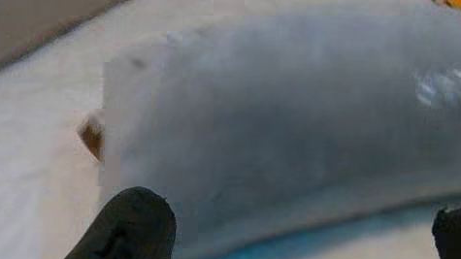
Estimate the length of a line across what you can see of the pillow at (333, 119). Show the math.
Physical span ≈ 16.6 cm
Endpoints: (308, 11), (357, 216)
Apparent span = √((357 − 308)² + (216 − 11)²) = 211 px
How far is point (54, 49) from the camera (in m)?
0.614
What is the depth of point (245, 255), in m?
0.292
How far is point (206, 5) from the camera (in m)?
0.832
